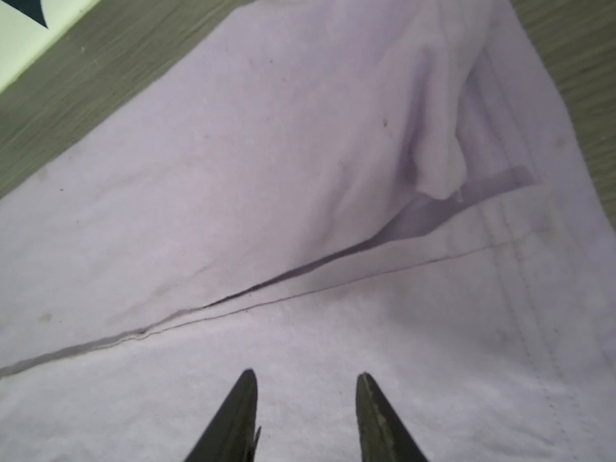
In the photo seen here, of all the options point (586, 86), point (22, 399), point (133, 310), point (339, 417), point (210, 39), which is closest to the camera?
point (586, 86)

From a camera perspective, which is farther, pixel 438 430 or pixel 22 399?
pixel 22 399

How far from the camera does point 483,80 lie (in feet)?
0.344

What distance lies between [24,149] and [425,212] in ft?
0.933

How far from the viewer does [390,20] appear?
116 mm

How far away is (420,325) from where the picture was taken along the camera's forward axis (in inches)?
4.49

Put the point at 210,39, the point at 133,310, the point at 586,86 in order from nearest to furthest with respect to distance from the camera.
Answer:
the point at 586,86
the point at 210,39
the point at 133,310

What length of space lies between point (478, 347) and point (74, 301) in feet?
0.776

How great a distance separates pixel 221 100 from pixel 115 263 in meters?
0.115

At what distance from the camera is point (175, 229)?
157mm

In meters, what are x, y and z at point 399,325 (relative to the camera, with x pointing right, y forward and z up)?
(0.038, 0.117, -0.037)

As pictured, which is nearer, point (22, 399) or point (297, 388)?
point (297, 388)

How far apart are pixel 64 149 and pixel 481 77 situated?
0.251 meters

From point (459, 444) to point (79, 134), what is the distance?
266mm

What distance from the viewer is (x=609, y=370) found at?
0.094 meters

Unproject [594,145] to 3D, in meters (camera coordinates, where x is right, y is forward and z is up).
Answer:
(0.098, 0.094, 0.027)

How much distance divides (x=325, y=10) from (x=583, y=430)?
0.183 metres

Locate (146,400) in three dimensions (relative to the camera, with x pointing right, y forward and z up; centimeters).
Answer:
(-9.6, 16.7, -9.4)

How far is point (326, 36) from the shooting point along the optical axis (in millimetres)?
126

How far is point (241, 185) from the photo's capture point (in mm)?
142

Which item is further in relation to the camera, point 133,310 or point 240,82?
point 133,310

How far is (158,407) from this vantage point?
0.163 m

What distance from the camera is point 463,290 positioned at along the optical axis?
10.8 cm
